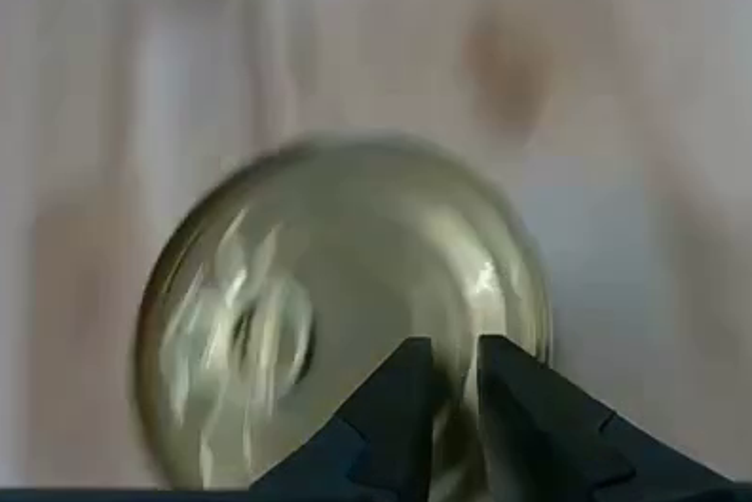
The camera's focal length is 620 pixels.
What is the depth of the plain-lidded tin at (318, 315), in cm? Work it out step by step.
Physical size ~ 8.4 cm
Edges: (145, 296), (547, 342)
Apparent size = sqrt((547 - 145)**2 + (342 - 296)**2) = 405 px
Depth = focal length * physical size / apparent size = 620 * 8.4 / 405 = 12.9 cm
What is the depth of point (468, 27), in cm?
16.2
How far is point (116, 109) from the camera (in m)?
0.186
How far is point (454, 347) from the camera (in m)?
0.117
